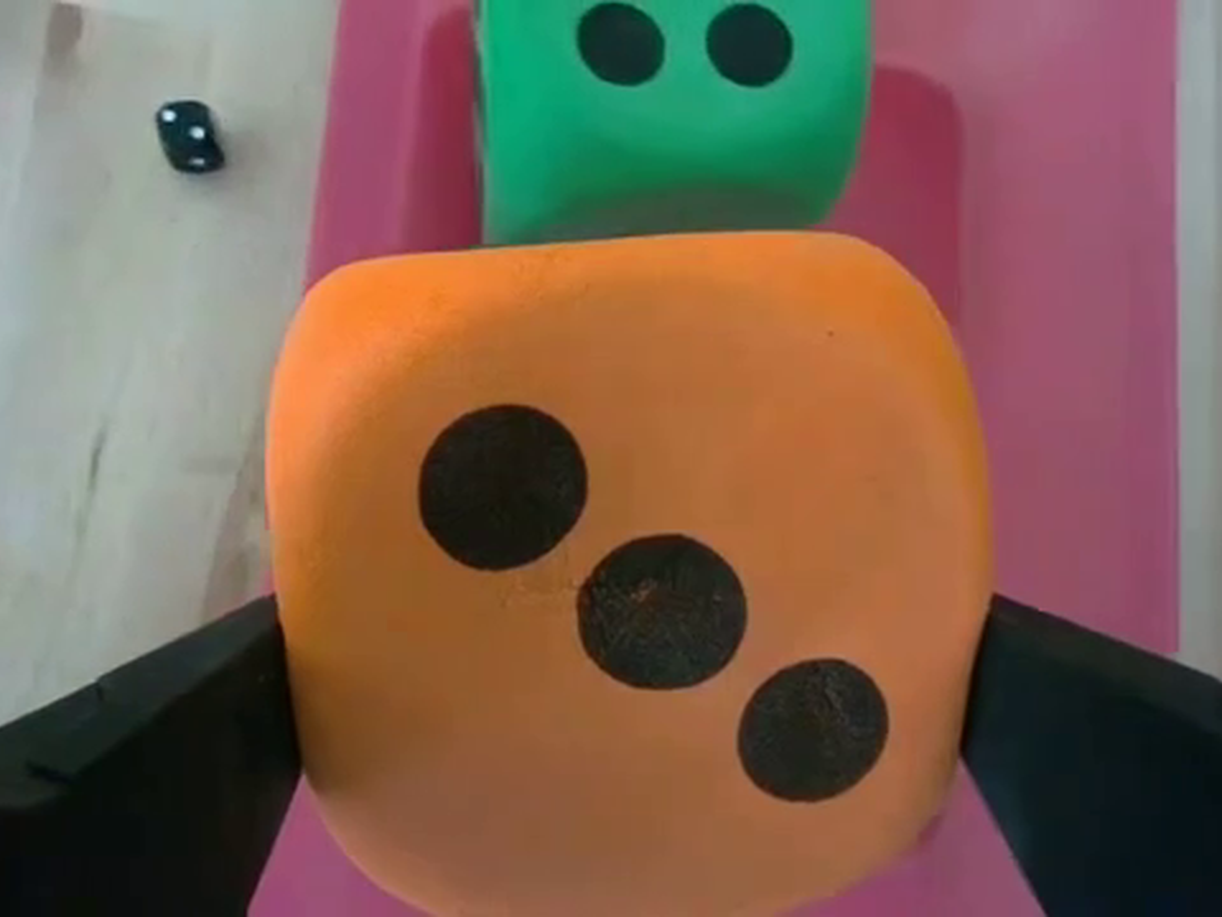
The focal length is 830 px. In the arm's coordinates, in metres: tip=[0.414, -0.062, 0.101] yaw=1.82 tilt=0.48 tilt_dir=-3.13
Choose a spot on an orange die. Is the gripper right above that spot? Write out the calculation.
Orange die: at (627, 459)
Spot straight below the gripper: (633, 610)
Gap right in the picture ≈ -0.006 m
Gap up in the picture ≈ 0.016 m
Picture right, in the arm's axes = (cos(yaw), sin(yaw)) = (cos(1.82), sin(1.82)) = (-0.247, 0.969)
Picture up, in the arm's axes = (-sin(yaw), cos(yaw)) = (-0.969, -0.247)
Move = gap right · picture right + gap up · picture up = -0.006 · (-0.247, 0.969) + 0.016 · (-0.969, -0.247) = (-0.014, -0.010) m
Target = tip + move = (0.414, -0.062) + (-0.014, -0.010) = (0.400, -0.072) m
Distance to move = √((-0.014)² + (-0.010)²) = 0.017 m
Lined up (within 0.02 m)? 0.017 < 0.02, so yes
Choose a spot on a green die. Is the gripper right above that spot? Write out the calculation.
Green die: at (670, 118)
Spot straight below the gripper: (633, 610)
Gap right in the picture ≈ 0.016 m
Gap up in the picture ≈ 0.090 m
Picture right, in the arm's axes = (cos(yaw), sin(yaw)) = (cos(1.82), sin(1.82)) = (-0.247, 0.969)
Picture up, in the arm's axes = (-sin(yaw), cos(yaw)) = (-0.969, -0.247)
Move = gap right · picture right + gap up · picture up = 0.016 · (-0.247, 0.969) + 0.090 · (-0.969, -0.247) = (-0.091, -0.007) m
Target = tip + move = (0.414, -0.062) + (-0.091, -0.007) = (0.323, -0.069) m
Distance to move = √((-0.091)² + (-0.007)²) = 0.091 m
Lined up (within 0.02 m)? 0.091 ≥ 0.02, so no
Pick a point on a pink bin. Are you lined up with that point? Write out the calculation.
Pink bin: at (1011, 189)
Spot straight below the gripper: (633, 610)
Gap right in the picture ≈ 0.140 m
Gap up in the picture ≈ 0.116 m
Picture right, in the arm's axes = (cos(yaw), sin(yaw)) = (cos(1.82), sin(1.82)) = (-0.247, 0.969)
Picture up, in the arm's axes = (-sin(yaw), cos(yaw)) = (-0.969, -0.247)
Move = gap right · picture right + gap up · picture up = 0.140 · (-0.247, 0.969) + 0.116 · (-0.969, -0.247) = (-0.147, 0.107) m
Target = tip + move = (0.414, -0.062) + (-0.147, 0.107) = (0.267, 0.045) m
Distance to move = √((-0.147)² + 0.107²) = 0.182 m
Lined up (within 0.02 m)? 0.182 ≥ 0.02, so no
